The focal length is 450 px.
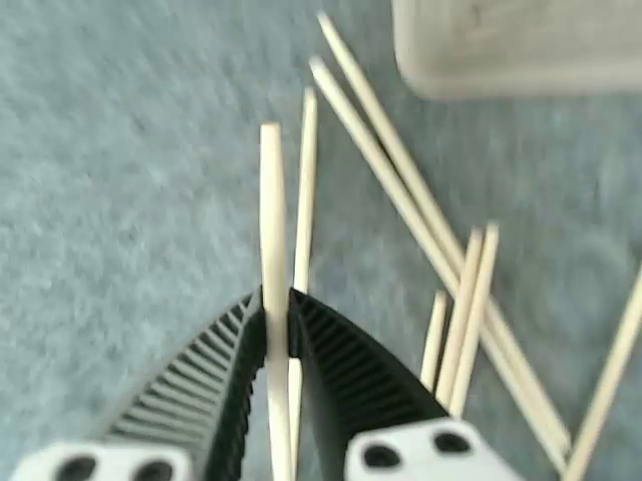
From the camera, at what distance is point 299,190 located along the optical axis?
19.4 centimetres

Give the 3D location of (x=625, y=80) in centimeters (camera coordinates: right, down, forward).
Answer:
(12.4, -6.5, 18.4)

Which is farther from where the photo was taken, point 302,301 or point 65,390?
point 65,390

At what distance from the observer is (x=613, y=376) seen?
186mm

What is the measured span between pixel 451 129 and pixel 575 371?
0.368 feet

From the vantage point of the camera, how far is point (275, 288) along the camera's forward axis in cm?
12.4

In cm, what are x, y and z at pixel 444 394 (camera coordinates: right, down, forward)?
(5.1, 6.4, 18.9)

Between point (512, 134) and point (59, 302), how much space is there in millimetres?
207

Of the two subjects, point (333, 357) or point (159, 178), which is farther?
point (159, 178)

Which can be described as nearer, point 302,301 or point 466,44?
point 302,301

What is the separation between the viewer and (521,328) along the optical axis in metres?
0.19

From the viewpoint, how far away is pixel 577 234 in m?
0.19

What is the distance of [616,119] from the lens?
0.19 meters

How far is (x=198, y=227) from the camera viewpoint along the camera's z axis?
0.20m

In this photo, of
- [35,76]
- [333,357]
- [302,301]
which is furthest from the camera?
[35,76]

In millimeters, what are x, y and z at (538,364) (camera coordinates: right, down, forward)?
(90, 51, 188)

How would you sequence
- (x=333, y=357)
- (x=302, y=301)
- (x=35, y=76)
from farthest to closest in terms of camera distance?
(x=35, y=76) > (x=302, y=301) > (x=333, y=357)

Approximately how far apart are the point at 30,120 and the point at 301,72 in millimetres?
123

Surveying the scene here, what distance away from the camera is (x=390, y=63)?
192mm

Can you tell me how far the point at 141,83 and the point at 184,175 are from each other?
0.04 meters

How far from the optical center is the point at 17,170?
0.20 m

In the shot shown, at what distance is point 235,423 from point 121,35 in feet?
0.59

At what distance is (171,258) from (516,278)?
0.483 ft
